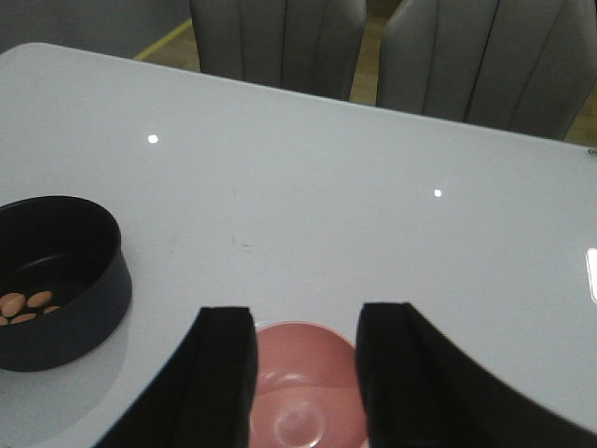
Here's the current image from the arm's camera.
Looking at the point at (x=442, y=36) and the point at (x=109, y=112), what sits nearer the lens is the point at (x=109, y=112).
Looking at the point at (x=113, y=282) and the point at (x=566, y=108), what sits nearer the lens is the point at (x=113, y=282).
Looking at the point at (x=53, y=308) and the point at (x=438, y=93), what sits nearer the lens is the point at (x=53, y=308).
